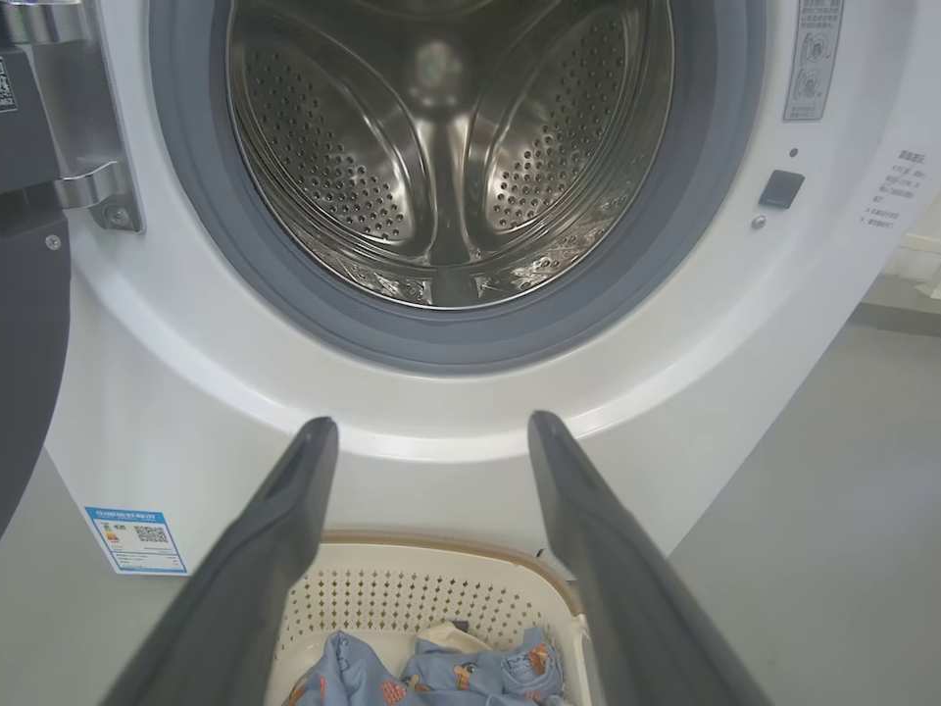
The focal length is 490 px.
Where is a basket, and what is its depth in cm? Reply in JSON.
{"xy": [387, 584], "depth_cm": 45.9}
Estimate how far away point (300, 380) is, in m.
0.36
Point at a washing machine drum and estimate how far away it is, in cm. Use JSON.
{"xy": [457, 160], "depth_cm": 58.7}
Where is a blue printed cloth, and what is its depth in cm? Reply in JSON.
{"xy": [513, 678], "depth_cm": 37.4}
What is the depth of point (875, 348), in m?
1.13
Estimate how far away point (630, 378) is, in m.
0.38
